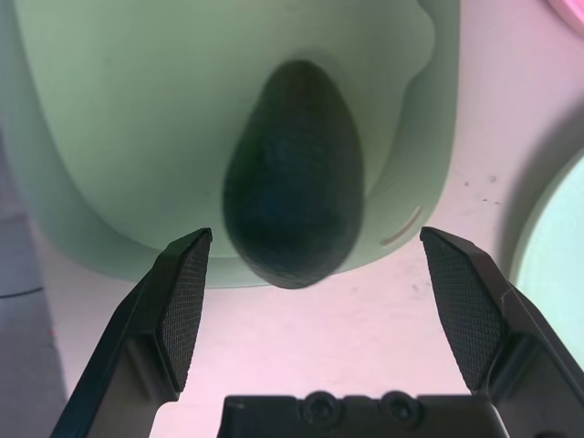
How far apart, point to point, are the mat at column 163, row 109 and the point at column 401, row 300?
14.7 cm

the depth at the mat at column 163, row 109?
16.0 cm

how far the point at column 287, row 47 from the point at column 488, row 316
13.1 cm

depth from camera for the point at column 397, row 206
17.1 cm

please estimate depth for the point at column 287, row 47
15.7 cm

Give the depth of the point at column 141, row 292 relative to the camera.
8.9 cm

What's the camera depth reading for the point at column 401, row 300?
18.2 cm

